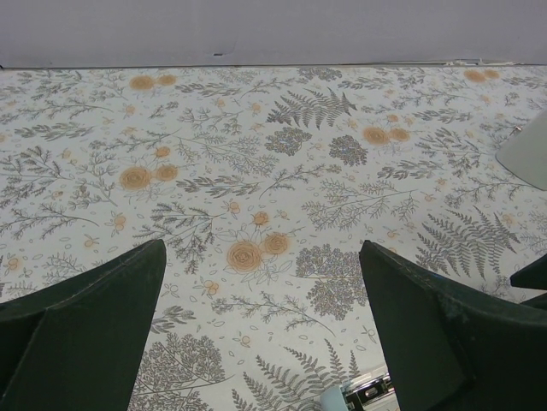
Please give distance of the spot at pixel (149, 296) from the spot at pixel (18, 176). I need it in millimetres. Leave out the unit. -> 412
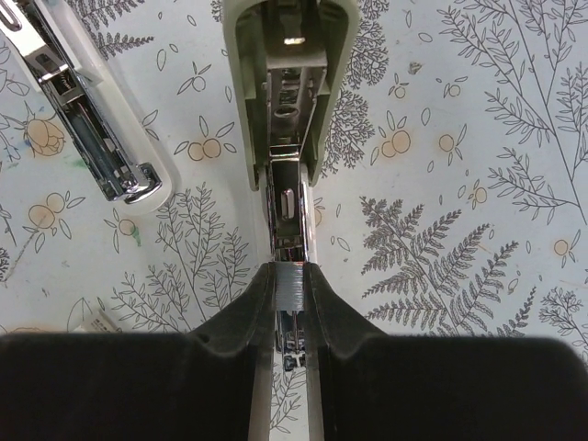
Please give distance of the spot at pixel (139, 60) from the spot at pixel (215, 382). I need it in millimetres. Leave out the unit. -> 173
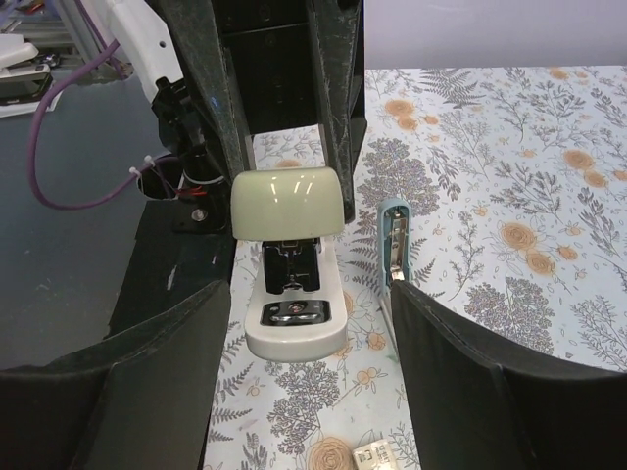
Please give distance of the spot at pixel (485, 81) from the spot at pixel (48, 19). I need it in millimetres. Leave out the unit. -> 877
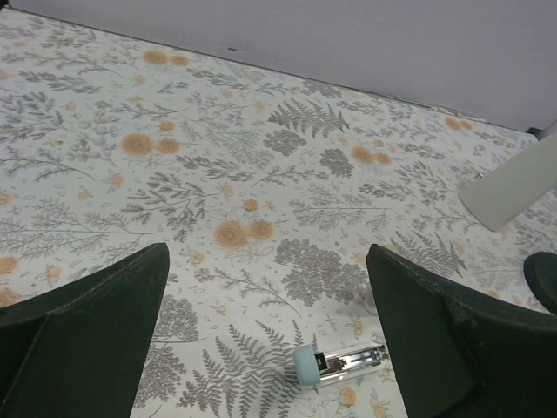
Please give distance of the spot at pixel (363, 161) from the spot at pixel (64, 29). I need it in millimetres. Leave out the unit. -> 535
